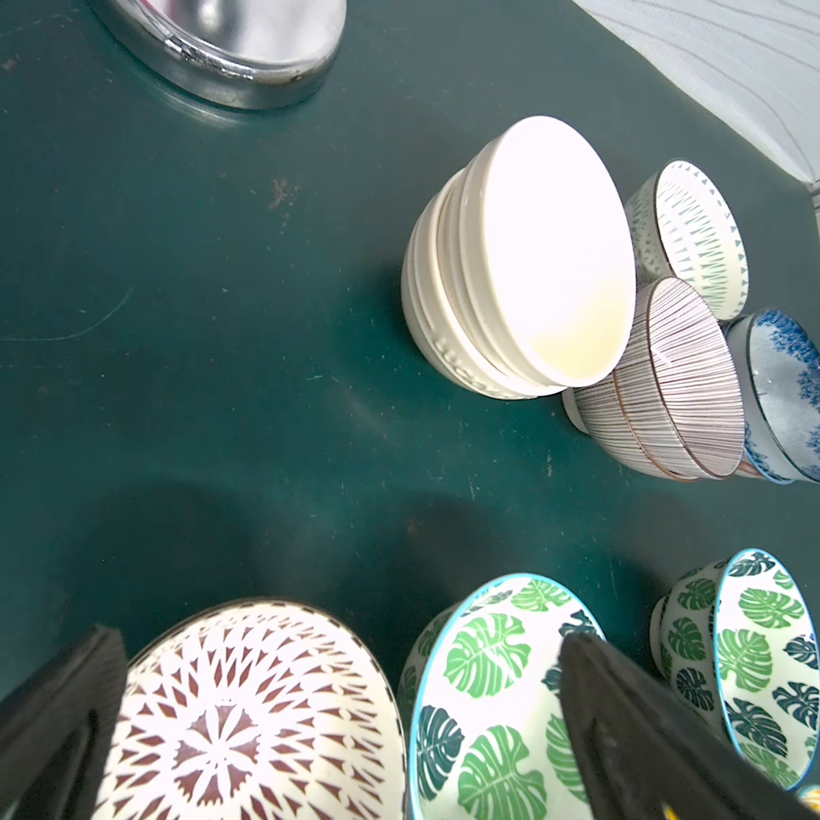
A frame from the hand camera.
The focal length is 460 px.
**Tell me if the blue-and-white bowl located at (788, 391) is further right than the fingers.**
yes

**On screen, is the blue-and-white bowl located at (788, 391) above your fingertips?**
yes

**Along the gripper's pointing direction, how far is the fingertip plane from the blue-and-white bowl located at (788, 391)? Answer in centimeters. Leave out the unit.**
24.4

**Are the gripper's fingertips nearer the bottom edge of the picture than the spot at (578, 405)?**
yes

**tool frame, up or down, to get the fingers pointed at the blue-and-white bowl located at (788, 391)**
down

